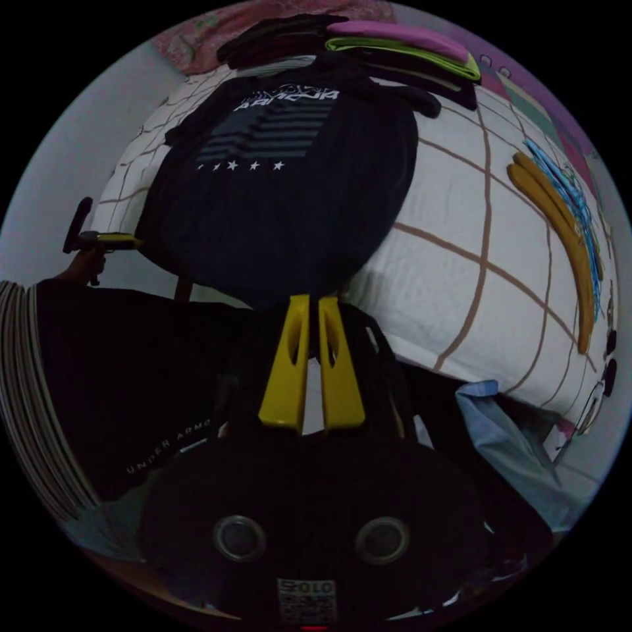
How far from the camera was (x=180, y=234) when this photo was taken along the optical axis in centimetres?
39.4

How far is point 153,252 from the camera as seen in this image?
43.0 cm

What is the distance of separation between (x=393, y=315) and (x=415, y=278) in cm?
8.1

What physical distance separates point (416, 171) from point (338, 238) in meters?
0.24

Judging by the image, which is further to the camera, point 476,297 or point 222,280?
point 222,280

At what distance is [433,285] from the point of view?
0.29 m

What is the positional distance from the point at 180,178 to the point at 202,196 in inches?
6.60

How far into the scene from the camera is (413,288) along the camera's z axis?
1.005 ft

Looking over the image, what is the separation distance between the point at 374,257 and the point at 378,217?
0.257 ft

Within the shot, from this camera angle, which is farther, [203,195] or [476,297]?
[203,195]

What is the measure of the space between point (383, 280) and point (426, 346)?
0.586ft

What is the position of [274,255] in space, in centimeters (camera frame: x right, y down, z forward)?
(-7.9, -13.3, 35.2)

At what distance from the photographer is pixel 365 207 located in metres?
0.30

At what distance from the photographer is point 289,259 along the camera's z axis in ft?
1.14

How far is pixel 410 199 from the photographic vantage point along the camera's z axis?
28.8 cm

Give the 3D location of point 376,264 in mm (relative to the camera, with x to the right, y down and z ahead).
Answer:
(115, -104, 318)

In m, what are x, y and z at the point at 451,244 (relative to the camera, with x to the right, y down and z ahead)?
(0.266, -0.148, 0.279)

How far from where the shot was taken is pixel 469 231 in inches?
10.50

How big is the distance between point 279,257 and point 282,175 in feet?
0.65

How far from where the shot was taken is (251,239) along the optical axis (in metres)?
0.36
